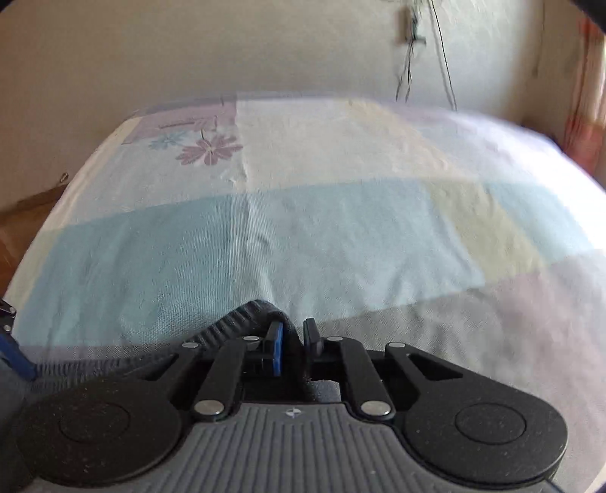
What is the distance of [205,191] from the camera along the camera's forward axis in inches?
12.49

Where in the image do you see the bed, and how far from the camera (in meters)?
[341, 227], 0.276 meters

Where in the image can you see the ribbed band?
(261, 309)

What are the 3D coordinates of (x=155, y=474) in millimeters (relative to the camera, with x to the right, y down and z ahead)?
(-25, 38, 35)

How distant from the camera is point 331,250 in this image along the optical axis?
254 millimetres

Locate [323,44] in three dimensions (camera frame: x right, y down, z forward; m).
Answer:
(0.125, -0.965, 0.982)

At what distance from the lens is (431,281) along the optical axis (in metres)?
0.233

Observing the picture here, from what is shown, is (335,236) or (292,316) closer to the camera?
(292,316)

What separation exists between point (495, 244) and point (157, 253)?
1.202 feet

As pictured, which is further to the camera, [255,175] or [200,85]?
[200,85]

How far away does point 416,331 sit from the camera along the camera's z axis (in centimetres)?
19.8

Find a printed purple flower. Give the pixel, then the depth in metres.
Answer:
(210, 150), 0.395 metres

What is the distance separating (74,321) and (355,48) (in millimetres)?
1401

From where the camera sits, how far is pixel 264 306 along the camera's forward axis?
17.0 centimetres

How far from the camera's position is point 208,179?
33.4 cm

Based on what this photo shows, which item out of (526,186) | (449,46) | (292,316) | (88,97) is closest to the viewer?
(292,316)

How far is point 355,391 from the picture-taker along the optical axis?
6.1 centimetres

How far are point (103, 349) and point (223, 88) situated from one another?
1204mm

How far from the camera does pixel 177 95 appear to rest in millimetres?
1003

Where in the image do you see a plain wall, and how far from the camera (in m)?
(227, 49), 0.919 m

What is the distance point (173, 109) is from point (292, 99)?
0.960 feet
